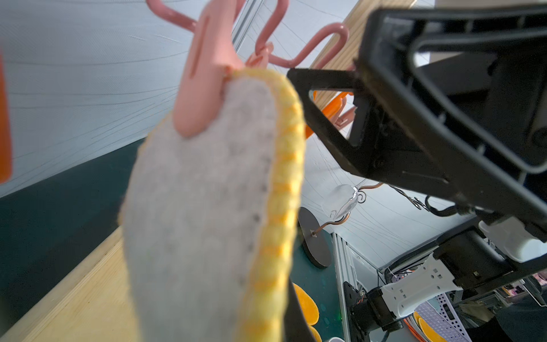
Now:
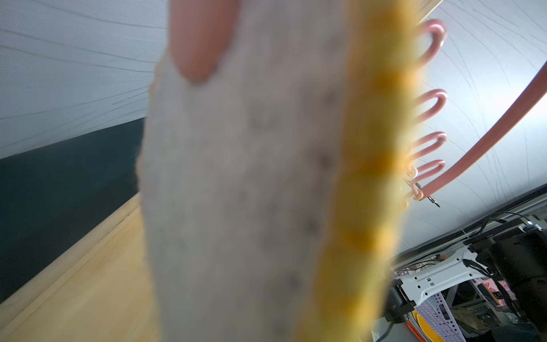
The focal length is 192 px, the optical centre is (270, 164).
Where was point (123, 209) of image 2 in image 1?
[101, 248]
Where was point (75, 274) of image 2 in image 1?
[51, 321]
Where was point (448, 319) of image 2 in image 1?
[452, 319]
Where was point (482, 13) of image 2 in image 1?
hidden
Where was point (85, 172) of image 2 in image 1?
[65, 211]
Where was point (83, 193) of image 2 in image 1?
[62, 234]
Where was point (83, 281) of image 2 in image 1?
[60, 327]
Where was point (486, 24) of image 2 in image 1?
hidden
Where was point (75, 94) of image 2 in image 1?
[49, 137]
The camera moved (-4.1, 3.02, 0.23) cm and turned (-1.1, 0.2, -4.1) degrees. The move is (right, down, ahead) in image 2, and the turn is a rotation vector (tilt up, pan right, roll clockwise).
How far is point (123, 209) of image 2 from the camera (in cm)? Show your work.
In image 1: (101, 248)
Lens distortion: small
Corrected for the turn = (101, 248) rotated by (1.1, -0.2, 4.1) degrees = (96, 232)
Shift in x = 96 - 123 = -27 px
Pixels from centre = 96 - 270 = -174 px
Depth = (focal length * move right - pixels from centre * move ahead) / shift = (192 * (-4.1) - (-174) * 0.23) / (-27) = (-787.2 - (-40.02)) / (-27) = -747.18 / (-27) = 27.7 cm
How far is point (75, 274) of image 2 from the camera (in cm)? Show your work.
In image 1: (51, 321)
Lens distortion: small, but non-square pixels can throw off triangulation
Depth: about 23.6 cm
